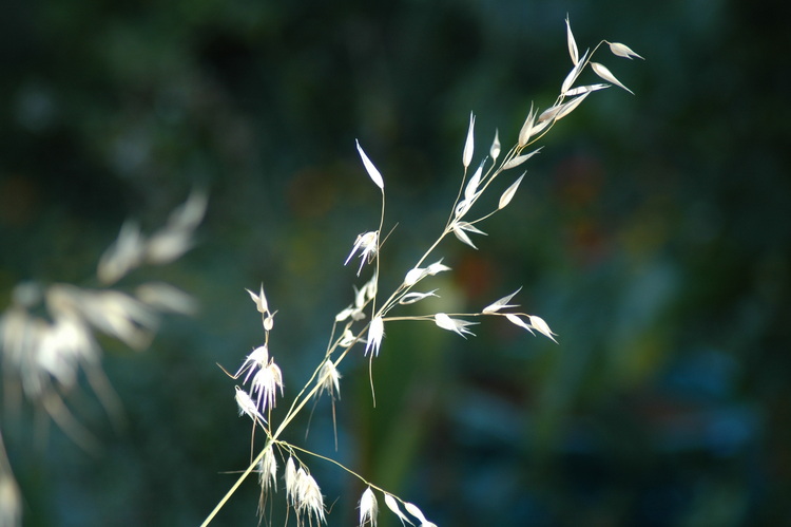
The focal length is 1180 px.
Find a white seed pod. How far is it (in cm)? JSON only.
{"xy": [469, 143], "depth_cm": 20.4}
